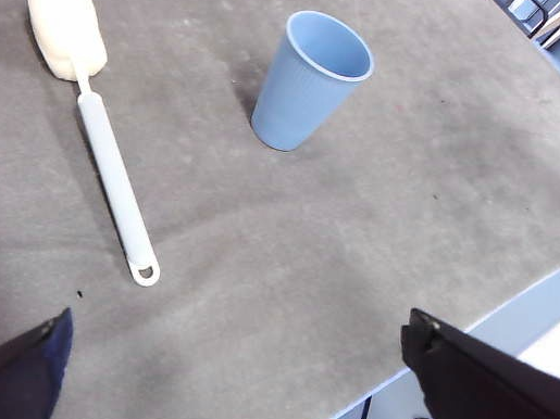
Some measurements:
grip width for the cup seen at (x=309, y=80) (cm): 6.9
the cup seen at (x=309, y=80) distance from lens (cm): 40.2
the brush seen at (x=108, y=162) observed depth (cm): 36.9
